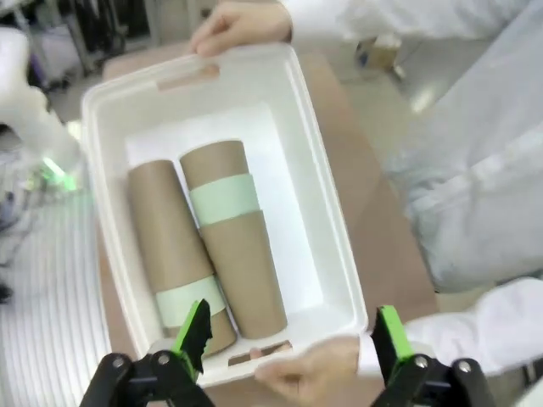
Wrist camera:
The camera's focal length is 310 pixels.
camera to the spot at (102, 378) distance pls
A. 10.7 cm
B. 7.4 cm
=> B
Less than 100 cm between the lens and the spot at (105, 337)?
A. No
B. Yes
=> B
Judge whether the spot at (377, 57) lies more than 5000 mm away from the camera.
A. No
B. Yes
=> A
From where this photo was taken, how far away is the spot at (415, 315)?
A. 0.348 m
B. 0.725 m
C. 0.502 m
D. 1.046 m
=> C
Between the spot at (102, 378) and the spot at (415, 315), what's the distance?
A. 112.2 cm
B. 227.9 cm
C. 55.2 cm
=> C
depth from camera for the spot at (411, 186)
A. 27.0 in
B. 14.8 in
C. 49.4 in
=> A
